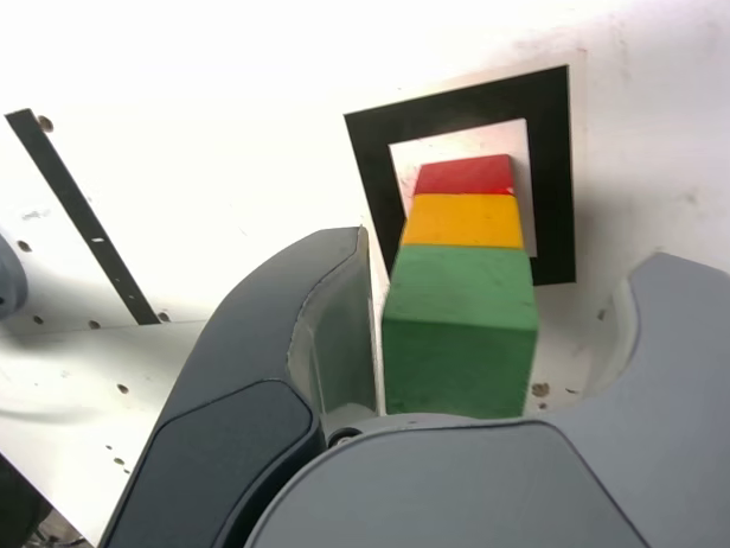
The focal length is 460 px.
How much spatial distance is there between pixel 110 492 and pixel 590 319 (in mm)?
503

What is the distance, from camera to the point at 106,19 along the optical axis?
0.704 ft

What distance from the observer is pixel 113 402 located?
1.277 ft

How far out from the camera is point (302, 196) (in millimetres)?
244

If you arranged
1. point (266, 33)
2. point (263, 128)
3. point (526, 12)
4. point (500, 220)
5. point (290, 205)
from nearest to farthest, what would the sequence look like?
point (500, 220) < point (526, 12) < point (266, 33) < point (263, 128) < point (290, 205)

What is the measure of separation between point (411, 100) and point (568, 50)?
0.066 m

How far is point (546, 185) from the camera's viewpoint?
215 millimetres

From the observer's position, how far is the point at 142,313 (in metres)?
0.320

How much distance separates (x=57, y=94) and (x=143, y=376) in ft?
0.695

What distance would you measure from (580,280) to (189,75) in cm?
22.0

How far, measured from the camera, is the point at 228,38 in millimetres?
208

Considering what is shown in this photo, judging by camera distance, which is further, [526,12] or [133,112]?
[133,112]

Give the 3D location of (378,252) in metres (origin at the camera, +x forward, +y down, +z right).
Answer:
(0.254, -0.012, 0.007)

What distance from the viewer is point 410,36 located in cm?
19.3

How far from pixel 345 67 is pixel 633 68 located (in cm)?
11.8

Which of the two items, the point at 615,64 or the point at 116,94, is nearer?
the point at 615,64

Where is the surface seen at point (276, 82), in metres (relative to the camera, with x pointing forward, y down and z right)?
(0.215, -0.089, -0.041)

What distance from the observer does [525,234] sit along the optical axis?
0.755 ft

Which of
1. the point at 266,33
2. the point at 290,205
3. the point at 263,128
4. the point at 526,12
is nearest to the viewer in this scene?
the point at 526,12

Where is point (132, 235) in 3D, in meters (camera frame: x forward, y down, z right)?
(0.283, -0.024, -0.144)

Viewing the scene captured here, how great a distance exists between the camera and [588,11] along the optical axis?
17.6 centimetres

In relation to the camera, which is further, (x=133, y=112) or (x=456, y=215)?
(x=133, y=112)

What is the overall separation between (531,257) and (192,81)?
0.622 ft
